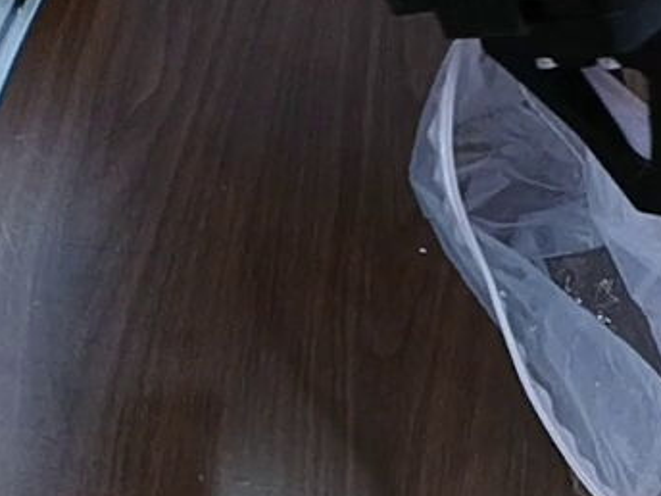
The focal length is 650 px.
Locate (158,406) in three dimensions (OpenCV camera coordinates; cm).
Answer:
(-9.7, 8.6, 34.7)

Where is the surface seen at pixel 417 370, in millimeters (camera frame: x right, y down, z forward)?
(53, 75, 395)

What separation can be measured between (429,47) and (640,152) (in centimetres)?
31.4

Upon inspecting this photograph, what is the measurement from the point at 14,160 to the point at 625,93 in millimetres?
334

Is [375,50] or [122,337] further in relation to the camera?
[375,50]

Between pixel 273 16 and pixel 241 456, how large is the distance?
0.959 feet

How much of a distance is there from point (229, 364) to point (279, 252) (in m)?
0.074

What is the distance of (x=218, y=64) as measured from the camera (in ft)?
1.374

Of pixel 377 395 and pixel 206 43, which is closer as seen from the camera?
pixel 377 395

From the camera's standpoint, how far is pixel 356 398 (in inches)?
14.92

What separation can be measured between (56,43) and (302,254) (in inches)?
8.45

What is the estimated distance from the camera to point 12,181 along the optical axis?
35.8cm

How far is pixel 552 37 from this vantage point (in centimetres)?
13.0

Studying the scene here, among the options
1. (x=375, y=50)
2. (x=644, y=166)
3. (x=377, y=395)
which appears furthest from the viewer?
(x=375, y=50)

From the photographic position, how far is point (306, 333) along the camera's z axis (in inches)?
15.07

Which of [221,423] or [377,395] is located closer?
[221,423]

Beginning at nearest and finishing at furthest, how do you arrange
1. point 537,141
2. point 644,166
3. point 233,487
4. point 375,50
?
1. point 644,166
2. point 537,141
3. point 233,487
4. point 375,50

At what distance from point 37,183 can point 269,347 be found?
0.170m

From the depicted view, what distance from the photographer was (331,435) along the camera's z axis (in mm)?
369

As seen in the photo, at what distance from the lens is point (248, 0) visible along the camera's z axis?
0.440 meters

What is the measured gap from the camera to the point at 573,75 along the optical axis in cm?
17.8

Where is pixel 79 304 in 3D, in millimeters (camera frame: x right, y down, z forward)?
(-142, 30, 351)

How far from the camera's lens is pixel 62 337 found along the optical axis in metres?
0.343
